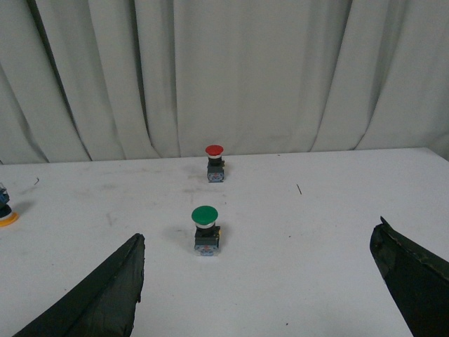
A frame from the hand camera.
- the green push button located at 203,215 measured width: 0.037 metres
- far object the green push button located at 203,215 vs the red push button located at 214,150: the red push button
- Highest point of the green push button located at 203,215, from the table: 0.077 metres
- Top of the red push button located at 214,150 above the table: 0.076 metres
